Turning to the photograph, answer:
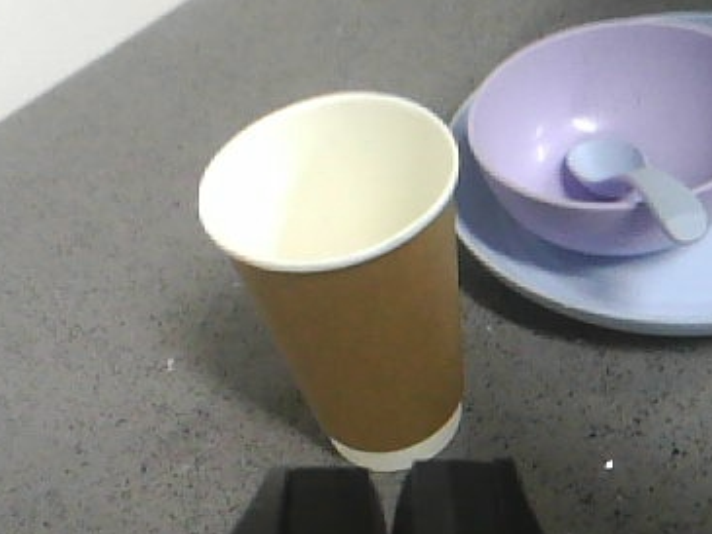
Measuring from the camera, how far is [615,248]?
40.3cm

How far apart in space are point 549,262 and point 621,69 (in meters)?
0.118

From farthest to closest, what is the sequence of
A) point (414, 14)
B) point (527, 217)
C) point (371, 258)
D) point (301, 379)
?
1. point (414, 14)
2. point (527, 217)
3. point (301, 379)
4. point (371, 258)

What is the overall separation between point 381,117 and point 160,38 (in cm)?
38.8

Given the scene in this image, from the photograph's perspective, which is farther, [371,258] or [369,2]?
[369,2]

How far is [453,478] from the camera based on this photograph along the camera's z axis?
0.344ft

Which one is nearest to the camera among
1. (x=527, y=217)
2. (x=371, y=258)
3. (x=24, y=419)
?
(x=371, y=258)

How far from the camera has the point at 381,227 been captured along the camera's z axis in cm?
37.4

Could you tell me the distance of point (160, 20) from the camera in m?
0.713

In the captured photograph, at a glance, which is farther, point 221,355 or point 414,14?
point 414,14

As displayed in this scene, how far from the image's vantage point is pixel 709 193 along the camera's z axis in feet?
1.262

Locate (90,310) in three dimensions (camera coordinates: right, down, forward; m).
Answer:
(-0.136, 0.023, 0.502)

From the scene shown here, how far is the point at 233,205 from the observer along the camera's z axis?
34.8 cm

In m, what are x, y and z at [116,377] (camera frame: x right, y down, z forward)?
(-0.114, 0.053, 0.463)

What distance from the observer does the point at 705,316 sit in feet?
1.301

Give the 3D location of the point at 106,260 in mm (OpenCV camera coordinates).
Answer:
(-135, -3, 529)

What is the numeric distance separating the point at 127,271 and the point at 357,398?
206 millimetres

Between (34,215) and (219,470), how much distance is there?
0.239 m

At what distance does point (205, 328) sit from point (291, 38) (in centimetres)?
26.3

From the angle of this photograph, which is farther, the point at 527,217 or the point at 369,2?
the point at 369,2

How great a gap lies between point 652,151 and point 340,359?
221 millimetres

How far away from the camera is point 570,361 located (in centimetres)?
41.1

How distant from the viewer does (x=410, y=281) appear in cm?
31.8
